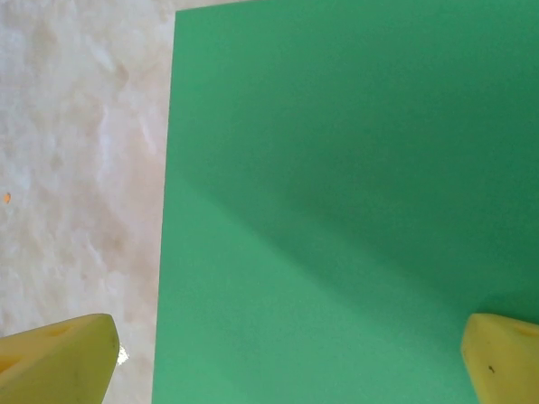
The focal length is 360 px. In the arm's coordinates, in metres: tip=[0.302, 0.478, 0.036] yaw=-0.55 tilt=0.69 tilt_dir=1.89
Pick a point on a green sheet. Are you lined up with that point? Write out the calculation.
Green sheet: pixel (373, 190)
Where the gripper would land, going straight down: (330, 305)
Error right in the picture ≈ 0.014 m
Error up in the picture ≈ 0.037 m
Picture right, in the arm's axes = (cos(yaw), sin(yaw)) = (cos(-0.55), sin(-0.55)) = (0.853, -0.523)
Picture up, in the arm's axes = (-sin(yaw), cos(yaw)) = (0.523, 0.853)
Move = error right · picture right + error up · picture up = 0.014 · (0.853, -0.523) + 0.037 · (0.523, 0.853) = (0.031, 0.024) m
Goal = tip + move = (0.302, 0.478) + (0.031, 0.024) = (0.333, 0.502) m
Length of the move = √(0.031² + 0.024²) = 0.039 m
Lined up (within 0.02 m)? 0.039 ≥ 0.02, so no
